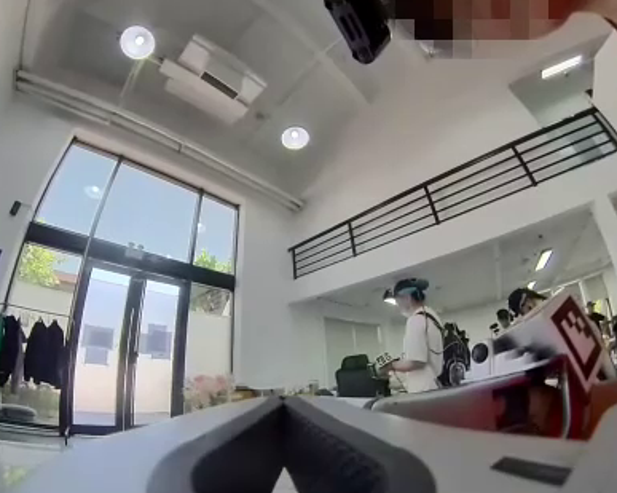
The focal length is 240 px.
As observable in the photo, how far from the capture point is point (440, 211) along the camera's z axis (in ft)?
12.562

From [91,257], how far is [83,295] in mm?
601

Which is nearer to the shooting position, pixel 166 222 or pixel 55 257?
pixel 55 257

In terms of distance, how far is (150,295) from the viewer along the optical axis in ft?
10.599

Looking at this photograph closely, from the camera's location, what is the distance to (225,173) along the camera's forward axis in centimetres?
484.5

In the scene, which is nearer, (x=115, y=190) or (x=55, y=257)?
(x=55, y=257)

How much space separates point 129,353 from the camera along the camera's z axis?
2.636 m

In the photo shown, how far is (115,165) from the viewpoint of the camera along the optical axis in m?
3.474

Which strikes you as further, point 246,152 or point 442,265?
point 246,152

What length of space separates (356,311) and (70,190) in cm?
744.1

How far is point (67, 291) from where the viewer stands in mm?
2287

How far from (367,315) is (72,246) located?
7564mm

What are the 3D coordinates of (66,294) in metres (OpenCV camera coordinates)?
(-3.295, 0.545, 2.253)

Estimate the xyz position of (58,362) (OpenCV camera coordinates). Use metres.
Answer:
(-3.004, 1.329, 1.734)

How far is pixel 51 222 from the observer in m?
2.353

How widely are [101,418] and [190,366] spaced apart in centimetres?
157.3

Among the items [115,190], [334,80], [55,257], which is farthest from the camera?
[334,80]

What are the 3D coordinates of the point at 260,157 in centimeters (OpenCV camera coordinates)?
(-114.6, -227.7, 591.5)

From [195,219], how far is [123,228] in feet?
4.641

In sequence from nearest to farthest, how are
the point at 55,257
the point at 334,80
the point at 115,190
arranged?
the point at 55,257
the point at 115,190
the point at 334,80

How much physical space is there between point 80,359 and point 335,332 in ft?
18.673

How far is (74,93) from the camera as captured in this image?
241.5 centimetres

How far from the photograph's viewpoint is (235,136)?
5273mm
